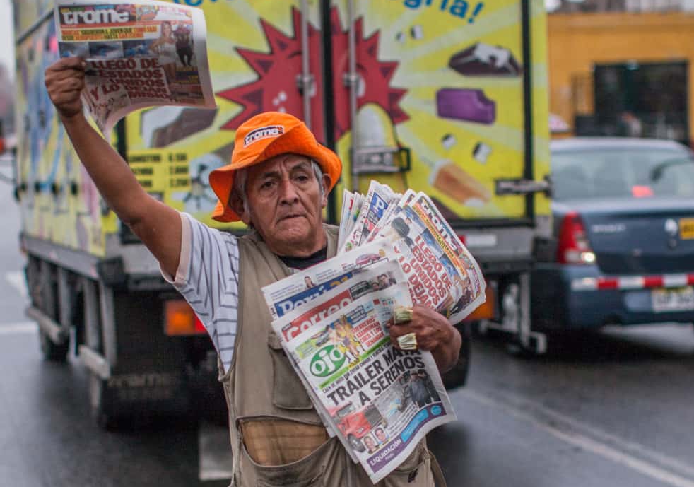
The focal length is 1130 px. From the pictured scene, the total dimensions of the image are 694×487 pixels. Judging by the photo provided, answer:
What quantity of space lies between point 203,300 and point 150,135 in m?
3.43

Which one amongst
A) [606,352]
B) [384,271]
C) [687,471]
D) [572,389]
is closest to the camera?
[384,271]

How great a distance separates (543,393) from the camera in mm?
7884

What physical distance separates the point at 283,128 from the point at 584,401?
5.35 m

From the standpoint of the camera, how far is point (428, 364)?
2.69 metres

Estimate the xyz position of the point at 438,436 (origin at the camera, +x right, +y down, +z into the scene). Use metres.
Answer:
(0.56, 1.18, 6.87)

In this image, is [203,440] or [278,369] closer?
[278,369]

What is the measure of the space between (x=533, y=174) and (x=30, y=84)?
4229 millimetres

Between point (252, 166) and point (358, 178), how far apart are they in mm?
3496

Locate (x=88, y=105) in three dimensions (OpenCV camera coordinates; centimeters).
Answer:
(-58, -31, 252)

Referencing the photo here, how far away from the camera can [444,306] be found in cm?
268

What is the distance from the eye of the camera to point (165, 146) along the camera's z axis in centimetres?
596

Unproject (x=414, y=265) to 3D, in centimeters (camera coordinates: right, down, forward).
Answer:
(16, 5, 264)

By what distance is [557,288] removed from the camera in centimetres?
855

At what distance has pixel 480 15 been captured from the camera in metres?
6.43

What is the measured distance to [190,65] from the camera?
2409 mm

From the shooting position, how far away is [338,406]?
8.38ft

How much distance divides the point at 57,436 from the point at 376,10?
335cm

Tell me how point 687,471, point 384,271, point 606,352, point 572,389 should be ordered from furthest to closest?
point 606,352 → point 572,389 → point 687,471 → point 384,271

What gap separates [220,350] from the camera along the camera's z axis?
2.65 metres

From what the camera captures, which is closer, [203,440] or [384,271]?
[384,271]

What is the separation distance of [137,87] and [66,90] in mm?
164

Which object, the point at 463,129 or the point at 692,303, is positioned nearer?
the point at 463,129
